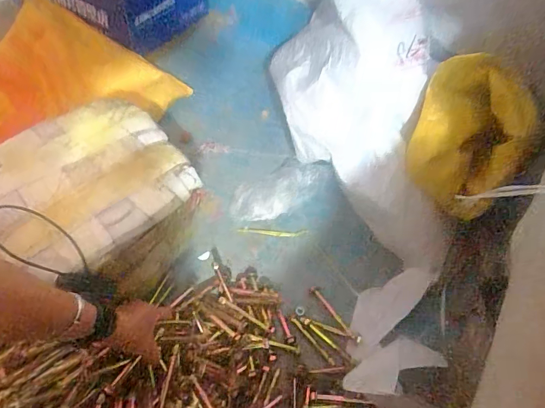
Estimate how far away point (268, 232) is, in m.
0.801
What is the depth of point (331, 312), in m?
0.705
